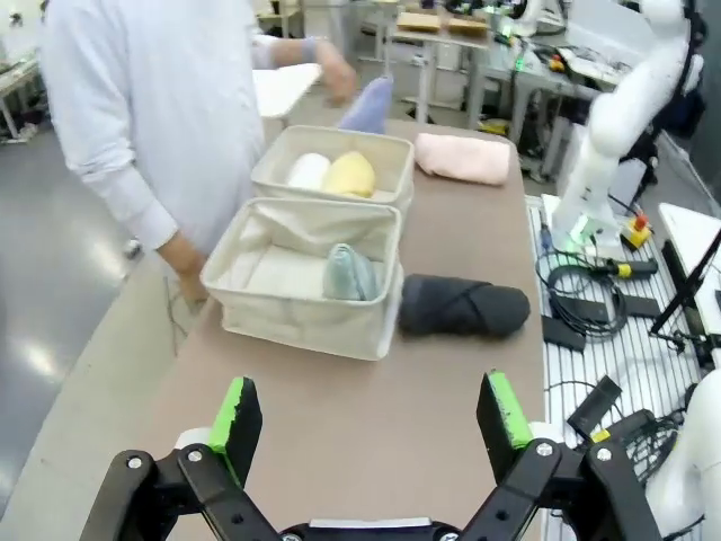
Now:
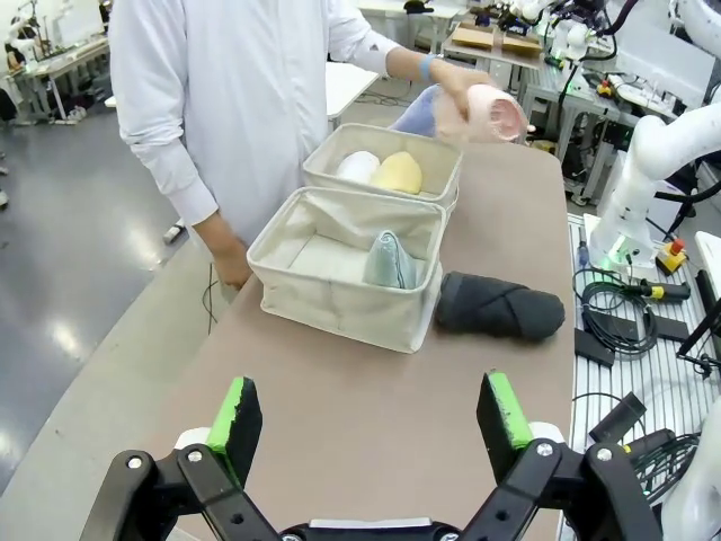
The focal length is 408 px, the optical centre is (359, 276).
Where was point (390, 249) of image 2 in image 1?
[345, 264]
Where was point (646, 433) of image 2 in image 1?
[623, 415]
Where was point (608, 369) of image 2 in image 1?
[580, 353]
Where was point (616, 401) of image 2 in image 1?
[591, 388]
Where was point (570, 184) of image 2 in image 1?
[527, 161]
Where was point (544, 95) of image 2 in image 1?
[495, 74]
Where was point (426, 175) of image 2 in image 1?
[378, 172]
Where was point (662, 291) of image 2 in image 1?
[630, 269]
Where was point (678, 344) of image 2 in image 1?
[650, 321]
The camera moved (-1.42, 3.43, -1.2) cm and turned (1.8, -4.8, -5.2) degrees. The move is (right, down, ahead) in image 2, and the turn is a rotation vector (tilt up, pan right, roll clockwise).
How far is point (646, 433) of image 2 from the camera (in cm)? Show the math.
In image 1: (623, 415)
Lens distortion: too large to triangulate
Depth ≈ 64.6 cm
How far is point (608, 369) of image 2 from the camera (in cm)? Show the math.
In image 1: (580, 353)
Lens distortion: too large to triangulate
Depth ≈ 76.0 cm
